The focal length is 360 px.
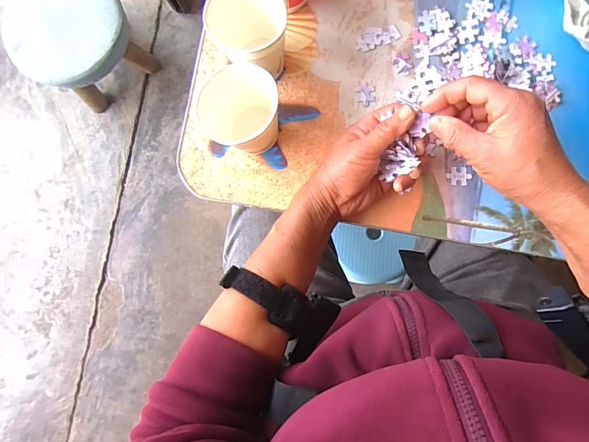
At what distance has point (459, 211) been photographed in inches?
14.93

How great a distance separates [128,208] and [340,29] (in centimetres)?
71.7

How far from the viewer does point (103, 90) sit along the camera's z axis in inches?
35.23

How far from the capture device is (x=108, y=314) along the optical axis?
2.969 ft

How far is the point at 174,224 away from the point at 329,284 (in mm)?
552

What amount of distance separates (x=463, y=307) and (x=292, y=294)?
0.494 ft

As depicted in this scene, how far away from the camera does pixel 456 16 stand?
383mm

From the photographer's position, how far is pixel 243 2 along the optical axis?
0.34 m

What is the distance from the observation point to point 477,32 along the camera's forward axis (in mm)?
381

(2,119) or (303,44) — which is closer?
(303,44)

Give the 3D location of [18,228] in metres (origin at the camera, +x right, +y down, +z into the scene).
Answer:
(-0.676, 0.016, 0.917)

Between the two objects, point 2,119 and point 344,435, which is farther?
point 2,119

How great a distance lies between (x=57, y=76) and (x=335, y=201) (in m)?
0.81

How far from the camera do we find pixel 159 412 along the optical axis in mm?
274

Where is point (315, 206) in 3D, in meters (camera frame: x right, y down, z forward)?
(0.021, -0.015, 0.343)

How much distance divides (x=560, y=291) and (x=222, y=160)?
0.35 m

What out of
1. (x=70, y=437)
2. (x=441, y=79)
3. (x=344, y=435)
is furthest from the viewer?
(x=70, y=437)

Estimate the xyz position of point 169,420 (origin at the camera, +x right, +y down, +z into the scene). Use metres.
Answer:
(-0.090, 0.143, 0.270)

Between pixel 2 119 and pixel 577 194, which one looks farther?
pixel 2 119

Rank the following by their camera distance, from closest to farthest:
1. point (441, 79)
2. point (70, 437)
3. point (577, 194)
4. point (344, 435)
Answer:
point (344, 435) → point (577, 194) → point (441, 79) → point (70, 437)

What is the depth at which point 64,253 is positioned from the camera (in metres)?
0.91

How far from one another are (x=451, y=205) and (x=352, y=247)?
1.099 feet

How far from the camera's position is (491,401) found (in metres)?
0.18
